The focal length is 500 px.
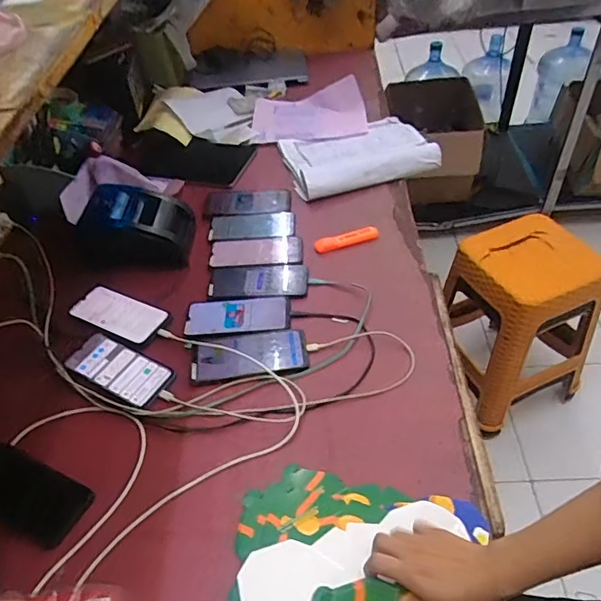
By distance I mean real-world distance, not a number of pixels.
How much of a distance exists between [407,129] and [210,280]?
0.633 meters

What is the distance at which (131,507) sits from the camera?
59.8cm

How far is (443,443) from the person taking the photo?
0.618 m

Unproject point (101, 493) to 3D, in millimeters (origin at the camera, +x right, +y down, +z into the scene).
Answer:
(-247, 240, 610)

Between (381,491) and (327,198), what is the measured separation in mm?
630

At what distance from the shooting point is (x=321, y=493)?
1.917 feet

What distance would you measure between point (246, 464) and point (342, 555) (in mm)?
166

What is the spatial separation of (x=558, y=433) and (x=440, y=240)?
0.924m

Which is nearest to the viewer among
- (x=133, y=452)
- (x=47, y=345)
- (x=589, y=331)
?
(x=133, y=452)

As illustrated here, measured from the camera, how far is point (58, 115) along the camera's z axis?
116.4 centimetres

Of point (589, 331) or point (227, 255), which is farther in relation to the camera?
point (589, 331)

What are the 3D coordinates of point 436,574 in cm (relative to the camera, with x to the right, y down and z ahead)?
(12.8, 25.9, 45.3)

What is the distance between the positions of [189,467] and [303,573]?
20.4 cm

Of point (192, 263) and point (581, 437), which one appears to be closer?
point (192, 263)

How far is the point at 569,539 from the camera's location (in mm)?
414

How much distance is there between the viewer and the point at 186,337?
0.786 meters

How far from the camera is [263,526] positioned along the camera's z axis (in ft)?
1.843

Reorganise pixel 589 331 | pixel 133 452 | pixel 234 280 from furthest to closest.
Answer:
pixel 589 331 > pixel 234 280 > pixel 133 452

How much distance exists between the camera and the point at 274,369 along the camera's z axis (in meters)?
0.731

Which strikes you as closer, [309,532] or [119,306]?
[309,532]

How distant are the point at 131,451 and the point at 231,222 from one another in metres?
0.498

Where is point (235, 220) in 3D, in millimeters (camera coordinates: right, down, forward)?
(-126, -154, 1003)

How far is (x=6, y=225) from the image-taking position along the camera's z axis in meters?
0.868
